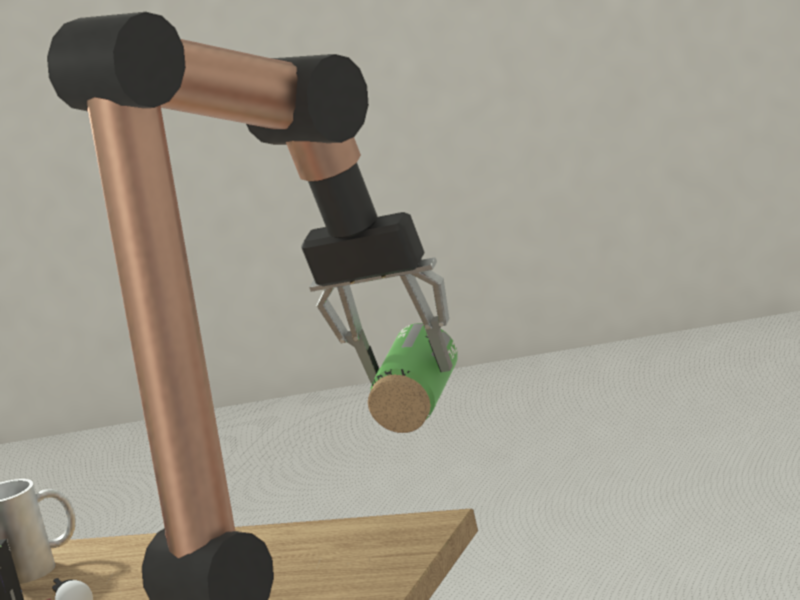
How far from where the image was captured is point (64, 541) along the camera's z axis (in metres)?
2.633

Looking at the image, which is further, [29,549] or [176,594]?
[29,549]

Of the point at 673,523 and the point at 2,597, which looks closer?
the point at 2,597

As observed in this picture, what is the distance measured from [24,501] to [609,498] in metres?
2.467

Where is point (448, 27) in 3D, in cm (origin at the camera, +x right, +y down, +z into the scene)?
(12.0, -67.6, 573.8)

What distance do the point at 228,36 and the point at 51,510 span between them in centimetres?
126.2

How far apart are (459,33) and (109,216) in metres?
3.768

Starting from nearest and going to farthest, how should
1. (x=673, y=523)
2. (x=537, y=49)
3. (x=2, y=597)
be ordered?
(x=2, y=597)
(x=673, y=523)
(x=537, y=49)

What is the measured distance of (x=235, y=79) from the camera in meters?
2.083

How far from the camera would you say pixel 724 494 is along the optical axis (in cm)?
477.2

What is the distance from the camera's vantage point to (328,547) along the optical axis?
2.502 m

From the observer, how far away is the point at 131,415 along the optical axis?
6.171 m

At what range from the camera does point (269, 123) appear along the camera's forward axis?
2143 millimetres

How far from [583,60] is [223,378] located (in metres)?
1.277

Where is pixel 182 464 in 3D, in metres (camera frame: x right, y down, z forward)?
(-0.194, 0.147, 2.066)

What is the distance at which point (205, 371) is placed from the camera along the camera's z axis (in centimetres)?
207.5

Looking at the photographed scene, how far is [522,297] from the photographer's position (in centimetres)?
592.0
